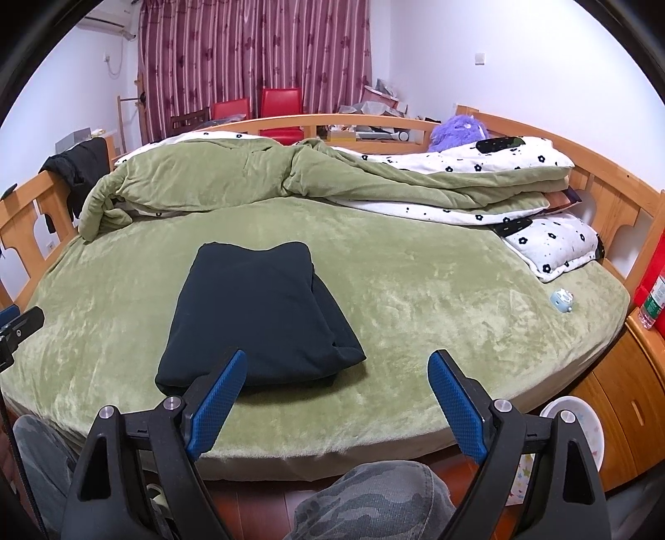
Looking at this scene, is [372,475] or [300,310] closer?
[372,475]

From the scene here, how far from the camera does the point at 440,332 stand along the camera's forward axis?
397mm

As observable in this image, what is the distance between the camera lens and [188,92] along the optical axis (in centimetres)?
162.0

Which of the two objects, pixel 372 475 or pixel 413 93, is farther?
pixel 413 93

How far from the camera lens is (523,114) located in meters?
0.780

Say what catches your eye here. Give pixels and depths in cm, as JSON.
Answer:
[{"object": "flowered pillow", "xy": [553, 245], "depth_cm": 51.5}]

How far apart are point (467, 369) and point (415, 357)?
3.43 inches

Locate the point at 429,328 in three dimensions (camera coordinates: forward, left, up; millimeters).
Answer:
(404, -152, -75)

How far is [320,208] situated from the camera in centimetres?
75.3

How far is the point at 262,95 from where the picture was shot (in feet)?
5.923

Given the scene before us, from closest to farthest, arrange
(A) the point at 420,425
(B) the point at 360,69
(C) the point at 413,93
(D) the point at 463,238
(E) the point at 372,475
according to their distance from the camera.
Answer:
(E) the point at 372,475, (A) the point at 420,425, (D) the point at 463,238, (C) the point at 413,93, (B) the point at 360,69

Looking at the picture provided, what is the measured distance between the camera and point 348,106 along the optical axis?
2.027 meters

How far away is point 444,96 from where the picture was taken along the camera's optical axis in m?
1.296

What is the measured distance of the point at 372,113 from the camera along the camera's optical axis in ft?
5.745

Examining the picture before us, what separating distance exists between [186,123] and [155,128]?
39.2cm

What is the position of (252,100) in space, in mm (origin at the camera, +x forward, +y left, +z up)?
(1838, 786, 1692)

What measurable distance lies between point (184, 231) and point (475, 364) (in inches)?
31.63

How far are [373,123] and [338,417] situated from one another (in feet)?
4.175
